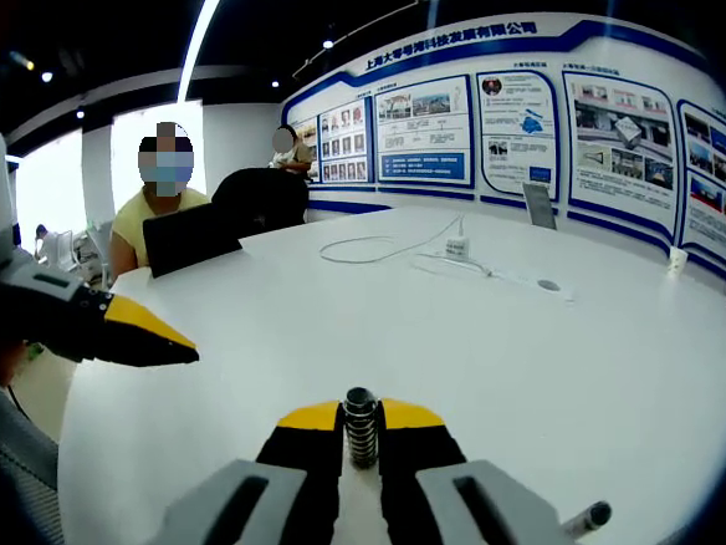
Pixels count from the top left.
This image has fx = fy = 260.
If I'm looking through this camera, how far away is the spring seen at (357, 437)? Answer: 10.4 cm
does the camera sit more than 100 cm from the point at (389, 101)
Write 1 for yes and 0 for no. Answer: 1
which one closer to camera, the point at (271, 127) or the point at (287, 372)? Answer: the point at (287, 372)
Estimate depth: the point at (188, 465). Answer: 9.9 cm
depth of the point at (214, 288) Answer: 35.7 cm
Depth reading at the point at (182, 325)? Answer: 25.5 cm
